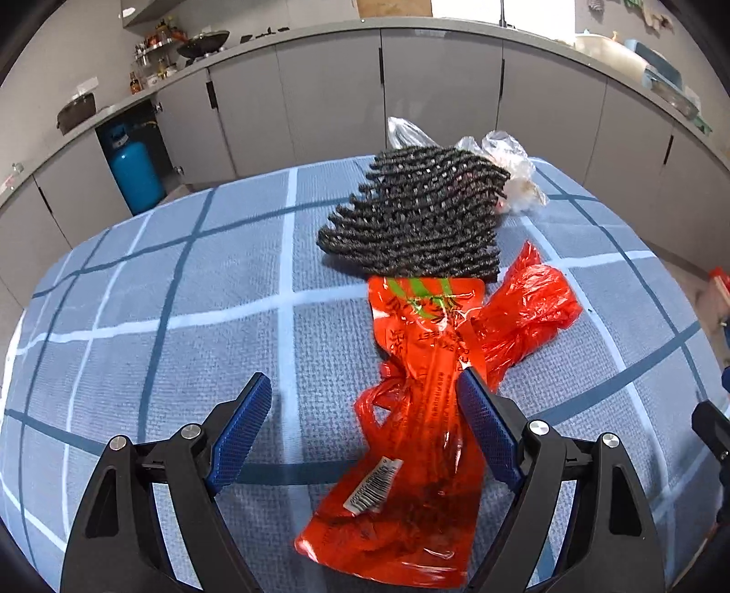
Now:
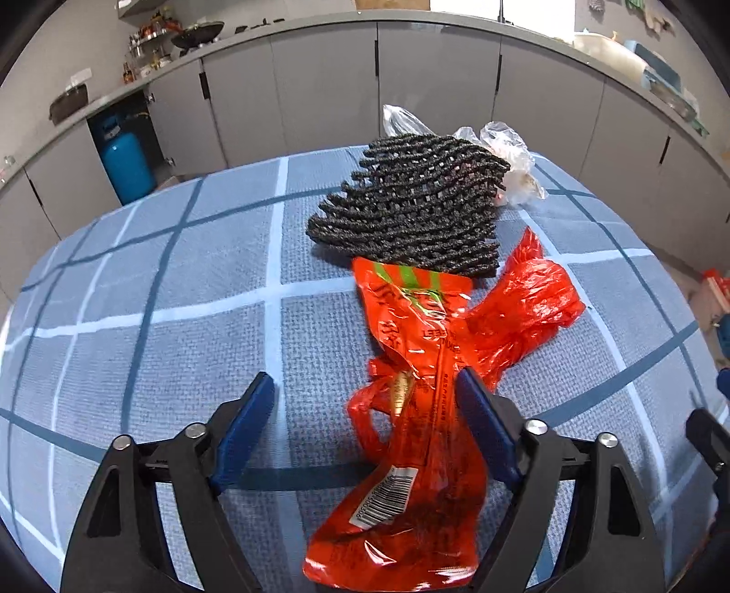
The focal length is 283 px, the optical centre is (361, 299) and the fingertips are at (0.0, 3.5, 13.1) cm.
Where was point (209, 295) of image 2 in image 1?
[223, 302]
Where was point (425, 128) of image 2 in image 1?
[429, 139]
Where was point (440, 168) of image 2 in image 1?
[443, 179]
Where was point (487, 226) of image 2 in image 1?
[487, 234]
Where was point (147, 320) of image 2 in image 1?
[164, 326]
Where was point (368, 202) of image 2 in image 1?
[375, 213]
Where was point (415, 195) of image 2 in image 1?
[420, 205]
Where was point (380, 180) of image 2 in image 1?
[386, 192]
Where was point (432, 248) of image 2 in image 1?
[436, 256]
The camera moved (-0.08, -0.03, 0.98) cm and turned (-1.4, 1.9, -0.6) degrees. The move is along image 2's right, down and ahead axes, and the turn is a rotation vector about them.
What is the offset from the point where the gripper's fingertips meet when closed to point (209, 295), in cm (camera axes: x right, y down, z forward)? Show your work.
In image 1: (223, 302)
Lens distortion: too large to triangulate
Estimated depth ≈ 17.2 cm
Right of the camera ≈ -10.3 cm
Down from the camera ≈ -0.3 cm
Offset = (right, down, depth) - fingertips = (-10.3, -0.3, 17.2) - (0.0, 3.5, 13.1) = (-10.3, -3.8, 4.1) cm
Would the fingertips close on that exact spot? no
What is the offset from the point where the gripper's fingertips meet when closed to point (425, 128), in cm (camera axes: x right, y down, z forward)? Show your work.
In image 1: (429, 139)
Lens distortion: too large to triangulate
Estimated depth ≈ 19.3 cm
Right of the camera ≈ 5.2 cm
Down from the camera ≈ -13.8 cm
Offset = (right, down, depth) - fingertips = (5.2, -13.8, 19.3) - (0.0, 3.5, 13.1) = (5.2, -17.3, 6.2) cm
Would the fingertips close on that exact spot? no
